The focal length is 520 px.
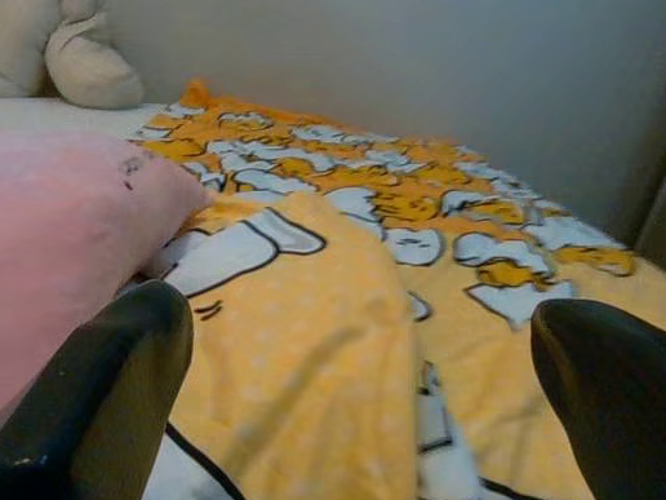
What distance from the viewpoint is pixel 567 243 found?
2.392 feet

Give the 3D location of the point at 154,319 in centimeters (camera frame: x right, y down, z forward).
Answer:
(-2.9, 1.1, 8.4)

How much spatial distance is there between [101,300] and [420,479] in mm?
222

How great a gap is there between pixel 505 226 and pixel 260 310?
19.09 inches

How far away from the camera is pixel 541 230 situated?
770 mm

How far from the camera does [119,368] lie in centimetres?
6.8

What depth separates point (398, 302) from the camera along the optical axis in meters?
0.373

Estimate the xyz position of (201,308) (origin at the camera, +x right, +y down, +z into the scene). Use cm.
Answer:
(-9.7, 4.3, 38.6)

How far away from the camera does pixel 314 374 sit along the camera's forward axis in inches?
12.65

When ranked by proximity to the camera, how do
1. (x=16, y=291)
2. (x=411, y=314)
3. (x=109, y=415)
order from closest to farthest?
(x=109, y=415) → (x=16, y=291) → (x=411, y=314)

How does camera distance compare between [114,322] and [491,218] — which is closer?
[114,322]

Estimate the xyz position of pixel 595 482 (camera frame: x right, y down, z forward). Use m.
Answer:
(0.043, 0.038, 0.085)

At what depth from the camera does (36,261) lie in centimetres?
30.1

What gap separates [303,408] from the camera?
0.998 feet

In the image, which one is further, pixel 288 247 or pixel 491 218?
pixel 491 218

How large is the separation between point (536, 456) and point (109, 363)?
32.6 cm

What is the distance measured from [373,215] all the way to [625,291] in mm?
317

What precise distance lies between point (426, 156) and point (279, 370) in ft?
2.892

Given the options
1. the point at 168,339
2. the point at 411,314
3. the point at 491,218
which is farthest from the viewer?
the point at 491,218

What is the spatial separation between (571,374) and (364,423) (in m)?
0.217

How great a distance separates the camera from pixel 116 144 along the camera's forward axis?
47.7cm

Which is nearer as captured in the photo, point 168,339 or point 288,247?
point 168,339

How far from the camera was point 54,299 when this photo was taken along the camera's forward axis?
0.294 metres
